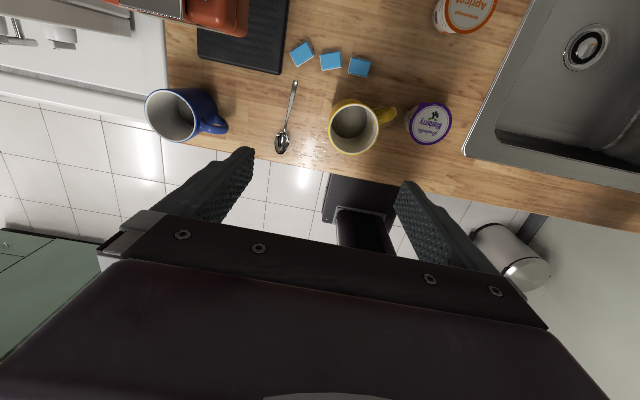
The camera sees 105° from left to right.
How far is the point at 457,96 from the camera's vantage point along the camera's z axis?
1.461ft

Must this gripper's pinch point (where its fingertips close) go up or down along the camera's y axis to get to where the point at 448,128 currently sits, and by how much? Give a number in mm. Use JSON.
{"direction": "up", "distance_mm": 102}

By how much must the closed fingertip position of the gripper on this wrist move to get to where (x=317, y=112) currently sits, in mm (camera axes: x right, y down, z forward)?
(-10, -149, 278)

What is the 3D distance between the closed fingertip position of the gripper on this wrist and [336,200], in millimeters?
1117

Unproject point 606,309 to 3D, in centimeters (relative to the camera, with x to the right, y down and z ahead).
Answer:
(132.6, 50.7, 113.5)

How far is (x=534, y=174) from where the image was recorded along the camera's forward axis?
51.0cm

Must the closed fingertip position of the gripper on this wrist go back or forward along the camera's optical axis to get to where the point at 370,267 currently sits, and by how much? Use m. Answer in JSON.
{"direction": "back", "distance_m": 0.114}

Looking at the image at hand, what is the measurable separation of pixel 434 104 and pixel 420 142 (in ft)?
0.20

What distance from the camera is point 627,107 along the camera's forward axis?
60.4 centimetres

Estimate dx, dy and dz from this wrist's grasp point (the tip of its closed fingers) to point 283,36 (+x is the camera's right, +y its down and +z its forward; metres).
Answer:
(-0.064, -0.246, 0.207)

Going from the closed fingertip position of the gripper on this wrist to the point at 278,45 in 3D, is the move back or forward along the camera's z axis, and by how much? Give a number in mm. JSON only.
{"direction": "forward", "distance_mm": 211}

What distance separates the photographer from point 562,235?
1382 mm

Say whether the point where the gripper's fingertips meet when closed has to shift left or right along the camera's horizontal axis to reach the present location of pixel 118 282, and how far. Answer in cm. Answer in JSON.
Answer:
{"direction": "left", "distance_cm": 4.7}

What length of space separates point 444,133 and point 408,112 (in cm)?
7.3

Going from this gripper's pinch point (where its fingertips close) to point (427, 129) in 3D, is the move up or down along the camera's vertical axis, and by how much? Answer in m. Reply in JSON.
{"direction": "up", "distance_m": 0.101}

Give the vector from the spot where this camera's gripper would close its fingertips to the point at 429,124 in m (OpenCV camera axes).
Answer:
(0.175, -0.108, 0.219)

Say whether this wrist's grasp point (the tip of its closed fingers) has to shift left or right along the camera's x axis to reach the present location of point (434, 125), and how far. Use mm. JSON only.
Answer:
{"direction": "right", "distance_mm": 183}

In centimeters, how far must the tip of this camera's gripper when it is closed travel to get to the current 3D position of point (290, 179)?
134.5

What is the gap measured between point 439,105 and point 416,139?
6.0cm

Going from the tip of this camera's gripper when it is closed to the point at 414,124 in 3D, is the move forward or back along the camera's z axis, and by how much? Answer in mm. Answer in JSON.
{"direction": "forward", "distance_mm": 219}
